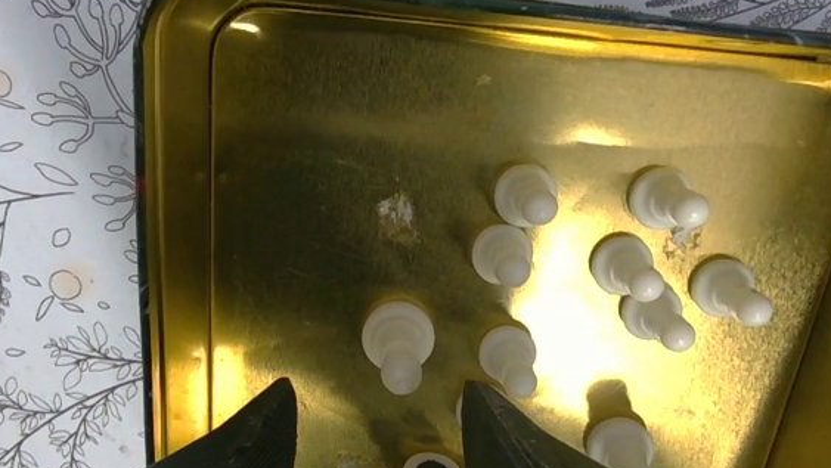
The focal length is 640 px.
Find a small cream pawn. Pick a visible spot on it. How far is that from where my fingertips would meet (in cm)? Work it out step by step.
Where the fingertips would meet: pixel (380, 396), depth ≈ 14.9 cm
Small cream pawn: pixel (723, 281), depth ≈ 16.6 cm
Forward = object depth - fingertip depth = 16.6 - 14.9 = 1.7 cm
Right of the fingertips ≈ 8.9 cm
Down from the fingertips ≈ -2.8 cm
Distance = sqrt(forward^2 + right^2 + down^2) = sqrt(1.7^2 + 8.9^2 + (-2.8)^2) = 9.5 cm
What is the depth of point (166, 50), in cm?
11.8
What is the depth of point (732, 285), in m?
0.164
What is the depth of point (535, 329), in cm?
17.9
